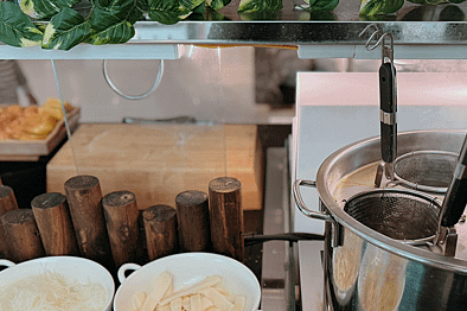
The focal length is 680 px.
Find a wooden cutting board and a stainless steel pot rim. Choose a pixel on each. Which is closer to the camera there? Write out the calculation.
Wooden cutting board: pixel (161, 159), depth ≈ 126.2 cm
Stainless steel pot rim: pixel (434, 256), depth ≈ 68.4 cm
Compare the depths: 68.4 < 126.2
Closer to the camera: stainless steel pot rim
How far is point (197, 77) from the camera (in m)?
1.17
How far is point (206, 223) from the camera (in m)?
1.19
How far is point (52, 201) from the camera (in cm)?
114.7
